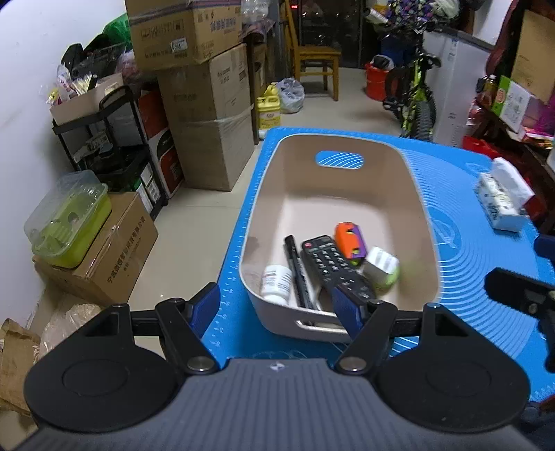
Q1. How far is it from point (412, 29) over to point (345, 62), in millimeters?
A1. It comes to 1987 mm.

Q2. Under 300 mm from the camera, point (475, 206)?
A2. no

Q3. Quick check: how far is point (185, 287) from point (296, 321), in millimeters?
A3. Approximately 724 mm.

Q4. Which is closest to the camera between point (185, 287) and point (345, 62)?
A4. Point (185, 287), I think.

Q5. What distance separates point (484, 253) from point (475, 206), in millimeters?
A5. That's roughly 136 mm.

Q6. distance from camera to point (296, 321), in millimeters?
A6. 244 mm.

